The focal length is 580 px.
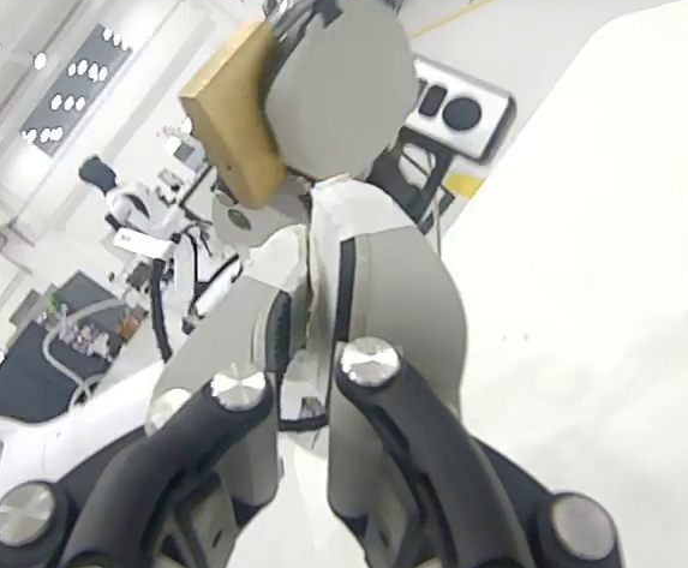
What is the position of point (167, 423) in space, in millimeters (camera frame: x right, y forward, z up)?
(-30, 97, -23)

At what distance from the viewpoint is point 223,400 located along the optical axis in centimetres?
10.1

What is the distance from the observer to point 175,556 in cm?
8.9

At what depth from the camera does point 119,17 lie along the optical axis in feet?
20.669

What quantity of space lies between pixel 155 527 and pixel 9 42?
23.744 feet

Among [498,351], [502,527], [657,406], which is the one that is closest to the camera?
[502,527]

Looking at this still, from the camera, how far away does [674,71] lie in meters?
0.486

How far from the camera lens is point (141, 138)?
21.235 ft

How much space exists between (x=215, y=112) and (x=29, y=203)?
7.476 metres

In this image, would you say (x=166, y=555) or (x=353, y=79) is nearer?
(x=166, y=555)

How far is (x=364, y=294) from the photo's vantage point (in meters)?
0.118

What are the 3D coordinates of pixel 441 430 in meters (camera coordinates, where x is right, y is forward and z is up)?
(0.015, 0.097, -0.022)

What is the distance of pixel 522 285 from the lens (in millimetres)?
488

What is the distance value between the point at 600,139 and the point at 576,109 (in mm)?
75

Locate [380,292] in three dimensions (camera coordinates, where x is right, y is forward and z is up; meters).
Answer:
(0.007, 0.118, -0.001)

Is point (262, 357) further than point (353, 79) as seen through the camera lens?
No

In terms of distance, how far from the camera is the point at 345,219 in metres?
0.137

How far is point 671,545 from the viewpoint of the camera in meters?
0.282

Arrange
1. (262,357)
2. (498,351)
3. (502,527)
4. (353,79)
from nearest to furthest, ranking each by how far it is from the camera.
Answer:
(502,527) < (262,357) < (353,79) < (498,351)

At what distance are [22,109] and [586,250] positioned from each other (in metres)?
7.378

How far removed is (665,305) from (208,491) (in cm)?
34.0
